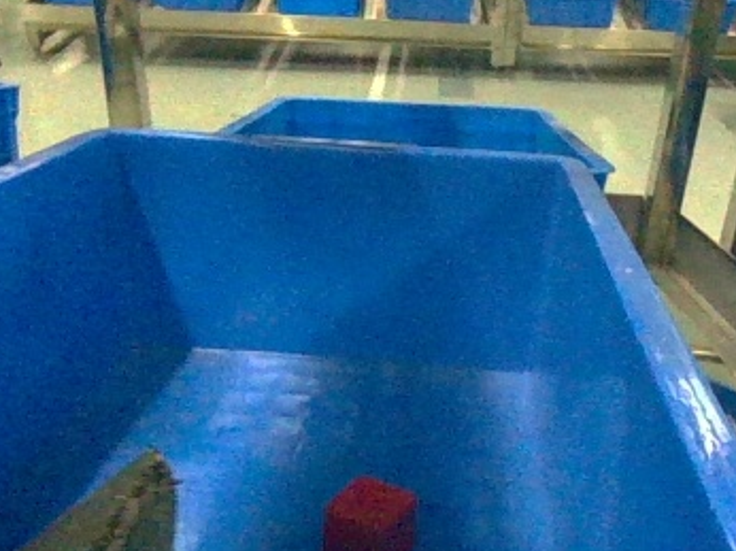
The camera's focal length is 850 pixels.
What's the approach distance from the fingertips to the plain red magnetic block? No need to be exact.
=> Approx. 23 cm.
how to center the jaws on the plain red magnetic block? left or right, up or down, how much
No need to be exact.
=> Move 4 cm left and 23 cm down.
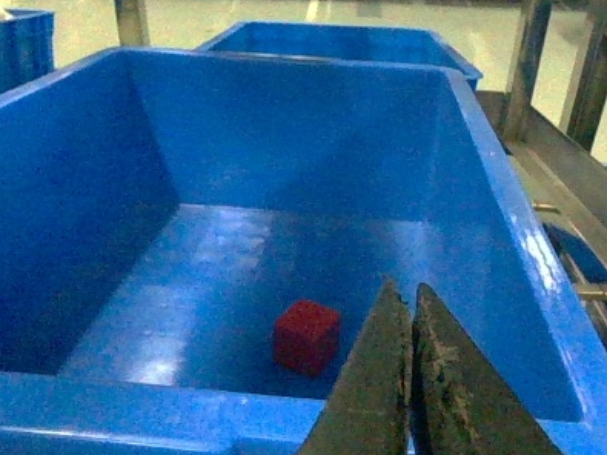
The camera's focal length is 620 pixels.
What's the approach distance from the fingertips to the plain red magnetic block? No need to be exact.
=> Approx. 23 cm.
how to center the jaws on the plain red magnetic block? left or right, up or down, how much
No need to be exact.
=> Move 4 cm left and 24 cm down.
